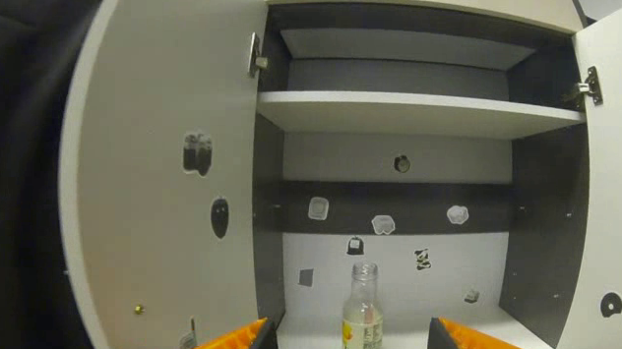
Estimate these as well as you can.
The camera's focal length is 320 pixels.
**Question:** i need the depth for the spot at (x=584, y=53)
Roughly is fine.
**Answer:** Somewhere near 32 centimeters.

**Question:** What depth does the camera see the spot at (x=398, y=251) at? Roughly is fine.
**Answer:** It's about 64 centimeters away.

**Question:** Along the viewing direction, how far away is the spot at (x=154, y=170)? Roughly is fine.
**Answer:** Close to 19 centimeters.

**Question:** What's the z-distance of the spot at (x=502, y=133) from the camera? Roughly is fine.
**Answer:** 54 centimeters from the camera.

